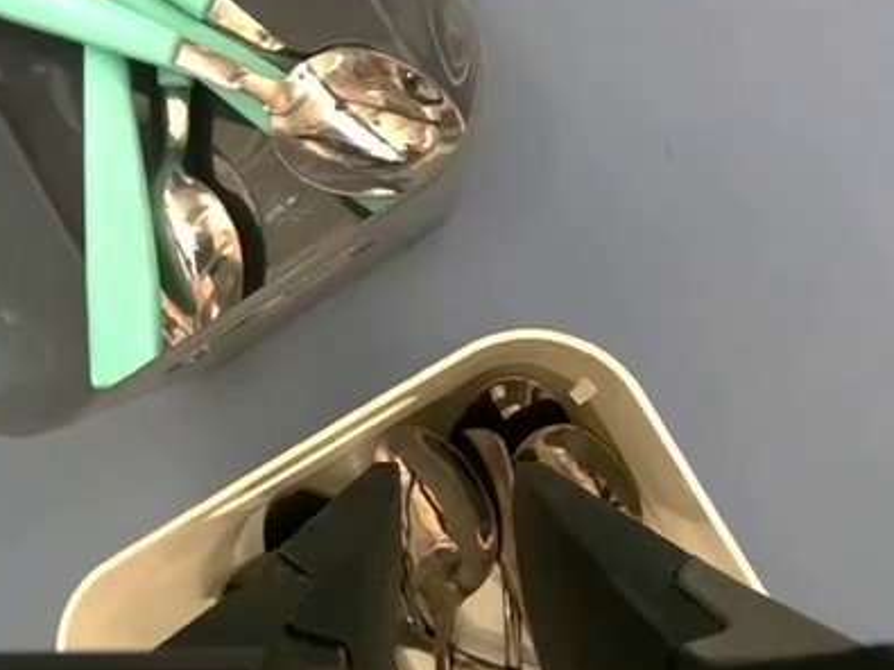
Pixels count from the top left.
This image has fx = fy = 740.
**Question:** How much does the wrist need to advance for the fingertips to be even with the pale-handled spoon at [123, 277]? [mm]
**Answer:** 100

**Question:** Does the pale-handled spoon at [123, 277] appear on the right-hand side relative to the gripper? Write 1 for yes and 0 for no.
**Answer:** 0

